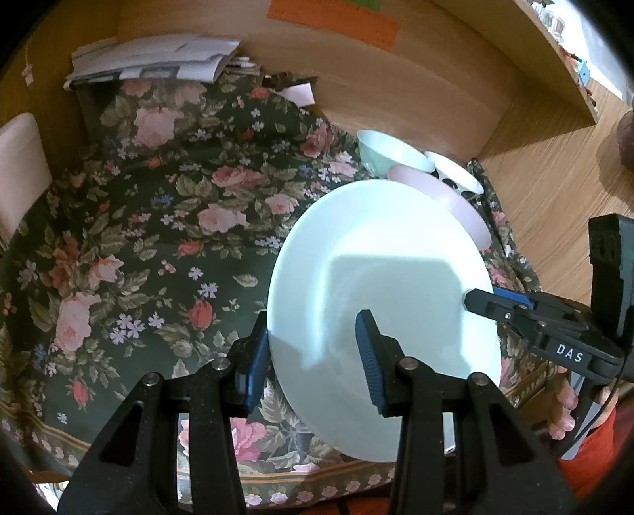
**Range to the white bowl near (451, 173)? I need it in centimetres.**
46.0 centimetres.

